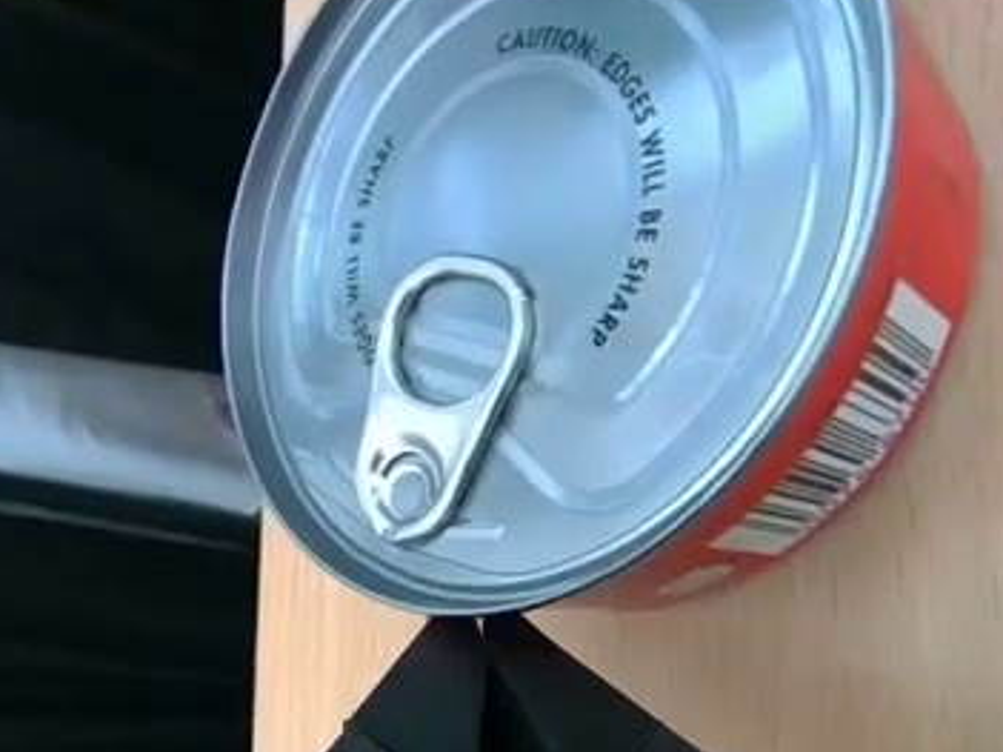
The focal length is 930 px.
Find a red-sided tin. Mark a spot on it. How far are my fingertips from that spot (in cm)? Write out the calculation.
Where the fingertips would meet: at (472, 665), depth ≈ 11.0 cm
Red-sided tin: at (592, 281), depth ≈ 10.0 cm
Ahead = object depth − fingertip depth = 10.0 − 11.0 = -1.0 cm
Right of the fingertips ≈ 1.2 cm
Down from the fingertips ≈ -4.3 cm
Distance = √(ahead² + right² + down²) = √((-1.0)² + 1.2² + (-4.3)²) = 4.6 cm
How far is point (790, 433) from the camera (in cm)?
8.6
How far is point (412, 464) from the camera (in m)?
0.105
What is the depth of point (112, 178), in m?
1.091
